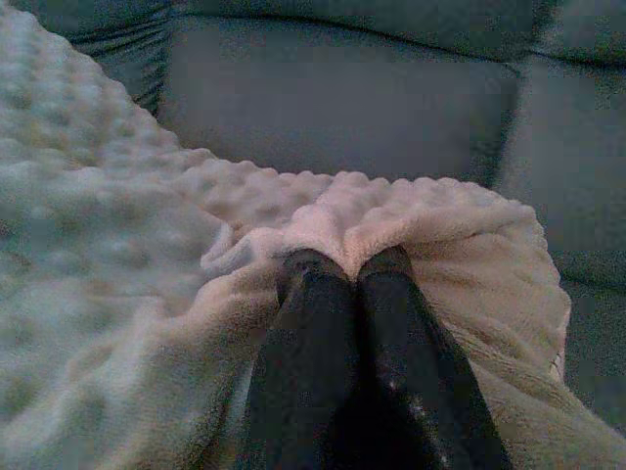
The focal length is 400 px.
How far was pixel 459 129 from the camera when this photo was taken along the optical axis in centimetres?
50.3

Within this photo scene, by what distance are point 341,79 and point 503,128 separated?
0.705 feet

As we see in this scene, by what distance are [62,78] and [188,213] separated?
0.12m

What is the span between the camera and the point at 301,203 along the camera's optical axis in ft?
0.51

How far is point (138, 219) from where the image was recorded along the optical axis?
0.390ft

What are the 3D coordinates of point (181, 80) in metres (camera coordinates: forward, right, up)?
(0.591, -0.198, 0.224)

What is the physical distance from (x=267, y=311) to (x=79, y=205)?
63 millimetres

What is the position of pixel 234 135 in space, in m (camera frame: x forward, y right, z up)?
(0.575, -0.115, 0.138)

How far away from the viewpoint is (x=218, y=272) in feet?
0.37

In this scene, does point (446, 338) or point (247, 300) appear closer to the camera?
point (446, 338)

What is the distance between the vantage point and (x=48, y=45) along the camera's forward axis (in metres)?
0.22

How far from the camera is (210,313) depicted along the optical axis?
8.6 cm

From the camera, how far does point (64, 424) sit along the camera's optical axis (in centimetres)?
6.9

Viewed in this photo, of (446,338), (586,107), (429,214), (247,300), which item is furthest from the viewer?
(586,107)

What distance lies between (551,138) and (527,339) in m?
0.45

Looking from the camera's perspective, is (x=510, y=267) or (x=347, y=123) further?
(x=347, y=123)

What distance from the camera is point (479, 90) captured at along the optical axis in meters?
0.49

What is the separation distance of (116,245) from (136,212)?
12 mm

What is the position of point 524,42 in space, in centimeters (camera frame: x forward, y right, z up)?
(46.5, 25.1, 22.3)

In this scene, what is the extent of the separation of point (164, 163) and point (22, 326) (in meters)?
0.10

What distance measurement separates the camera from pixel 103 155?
0.537ft

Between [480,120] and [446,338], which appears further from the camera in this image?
[480,120]

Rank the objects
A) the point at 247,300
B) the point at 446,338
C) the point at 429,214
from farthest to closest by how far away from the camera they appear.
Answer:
the point at 429,214 > the point at 247,300 > the point at 446,338
